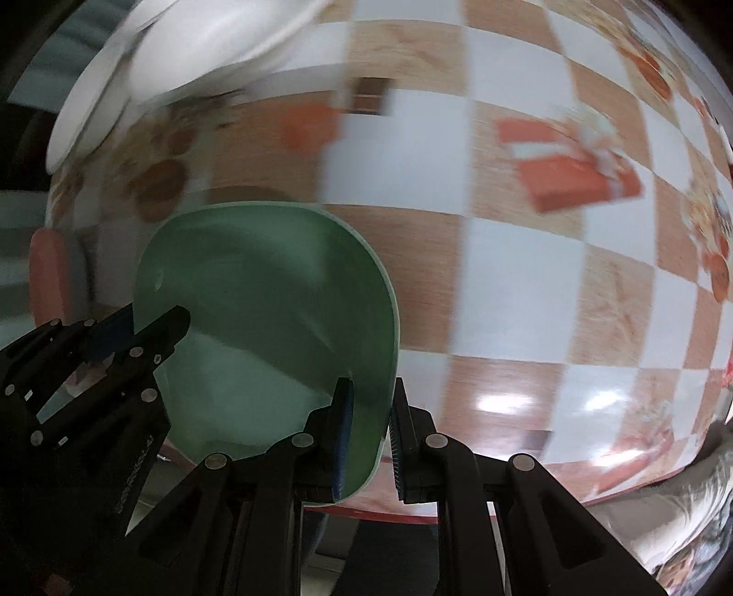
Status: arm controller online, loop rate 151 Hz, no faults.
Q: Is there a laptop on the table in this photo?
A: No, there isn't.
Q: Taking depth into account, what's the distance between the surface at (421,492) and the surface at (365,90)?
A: Approx. 19.6 cm
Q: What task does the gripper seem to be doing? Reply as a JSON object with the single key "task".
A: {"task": "gripping or picking up a green plate at its edge"}
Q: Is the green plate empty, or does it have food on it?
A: The green plate is empty.
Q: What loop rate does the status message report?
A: The reported loop rate is 151 Hz.
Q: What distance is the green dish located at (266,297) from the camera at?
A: Approx. 13.7 cm
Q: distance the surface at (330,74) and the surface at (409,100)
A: Approx. 5.7 cm
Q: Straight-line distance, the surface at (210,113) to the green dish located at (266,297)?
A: Approx. 15.4 cm
